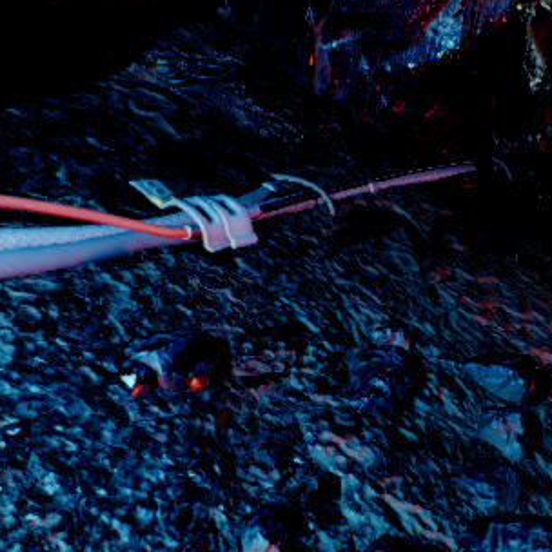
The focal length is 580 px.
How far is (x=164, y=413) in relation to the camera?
126 cm

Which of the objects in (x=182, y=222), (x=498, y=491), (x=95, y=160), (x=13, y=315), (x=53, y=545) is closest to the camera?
(x=53, y=545)

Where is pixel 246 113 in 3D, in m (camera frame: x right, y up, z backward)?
(-0.11, 0.65, -2.64)

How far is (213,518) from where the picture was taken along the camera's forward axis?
1089mm

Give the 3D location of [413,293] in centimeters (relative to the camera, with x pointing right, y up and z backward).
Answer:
(47, -7, -195)

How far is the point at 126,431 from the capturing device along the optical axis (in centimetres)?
119

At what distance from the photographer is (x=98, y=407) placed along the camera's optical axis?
1221 millimetres

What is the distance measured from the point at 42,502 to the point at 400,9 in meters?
2.31

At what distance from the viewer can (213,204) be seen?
1.89 m

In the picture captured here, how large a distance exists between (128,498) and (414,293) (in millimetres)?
1216

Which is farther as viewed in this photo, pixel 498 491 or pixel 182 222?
pixel 182 222

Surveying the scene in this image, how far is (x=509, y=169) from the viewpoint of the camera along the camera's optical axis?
3.08 metres

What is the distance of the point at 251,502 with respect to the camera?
114 cm

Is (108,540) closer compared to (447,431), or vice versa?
(108,540)

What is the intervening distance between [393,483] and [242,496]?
0.36 m

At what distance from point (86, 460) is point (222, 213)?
3.10 ft

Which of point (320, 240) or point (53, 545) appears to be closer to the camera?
point (53, 545)

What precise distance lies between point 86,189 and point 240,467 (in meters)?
1.05

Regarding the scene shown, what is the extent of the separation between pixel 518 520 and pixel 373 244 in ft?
3.90

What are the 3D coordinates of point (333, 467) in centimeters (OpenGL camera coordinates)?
(13, -44, -126)

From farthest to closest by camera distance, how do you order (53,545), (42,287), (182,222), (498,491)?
1. (182,222)
2. (42,287)
3. (498,491)
4. (53,545)

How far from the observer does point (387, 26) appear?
2.61m

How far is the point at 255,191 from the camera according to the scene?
7.10ft
